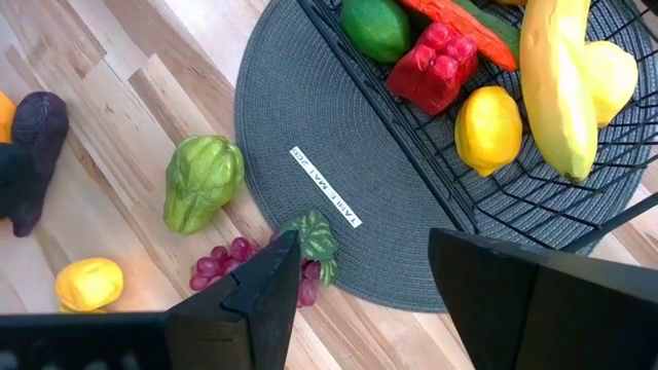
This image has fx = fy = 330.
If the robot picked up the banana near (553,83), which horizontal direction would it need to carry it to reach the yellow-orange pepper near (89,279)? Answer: left
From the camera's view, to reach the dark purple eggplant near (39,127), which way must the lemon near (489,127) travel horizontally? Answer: left
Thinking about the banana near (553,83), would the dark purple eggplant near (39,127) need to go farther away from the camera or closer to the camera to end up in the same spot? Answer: closer
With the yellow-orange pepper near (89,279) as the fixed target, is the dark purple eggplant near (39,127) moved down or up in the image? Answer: down
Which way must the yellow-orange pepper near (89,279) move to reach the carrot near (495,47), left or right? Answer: right
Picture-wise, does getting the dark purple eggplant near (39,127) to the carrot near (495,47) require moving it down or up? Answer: up
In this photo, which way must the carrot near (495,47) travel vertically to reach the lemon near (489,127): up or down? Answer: down
